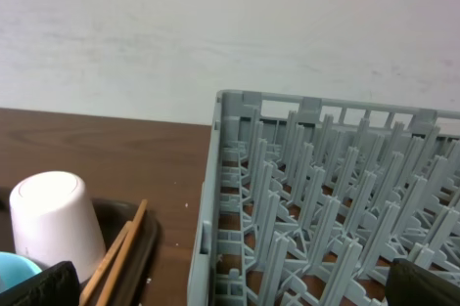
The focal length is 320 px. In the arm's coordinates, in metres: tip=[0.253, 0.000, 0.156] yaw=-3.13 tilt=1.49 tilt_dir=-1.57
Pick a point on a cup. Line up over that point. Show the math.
Cup: pixel (57, 235)
Where the gripper would land: below the image
Error right in the image: about -0.128 m
Error up in the image: about 0.128 m
Image right, in the arm's axes = (cos(yaw), sin(yaw)) = (cos(-3.13), sin(-3.13)) = (-1.000, -0.012)
Image up, in the arm's axes = (-sin(yaw), cos(yaw)) = (0.012, -1.000)
Move = error right * image right + error up * image up = -0.128 * (-1.000, -0.012) + 0.128 * (0.012, -1.000) = (0.130, -0.126) m
Goal = tip + move = (0.253, 0.000) + (0.130, -0.126) = (0.383, -0.126) m
Length of the move = sqrt(0.130^2 + (-0.126)^2) = 0.181 m
Lined up to begin with (within 0.02 m)? 0.181 >= 0.02, so no
